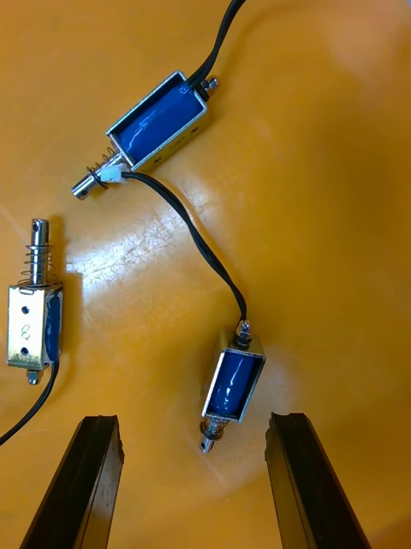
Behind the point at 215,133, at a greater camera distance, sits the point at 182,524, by 33 mm.
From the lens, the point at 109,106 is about 115 mm away.
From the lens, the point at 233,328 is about 127 mm away.
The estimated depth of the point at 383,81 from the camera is 107 mm.
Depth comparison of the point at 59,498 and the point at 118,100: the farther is the point at 118,100.
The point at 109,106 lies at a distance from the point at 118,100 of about 4 mm.
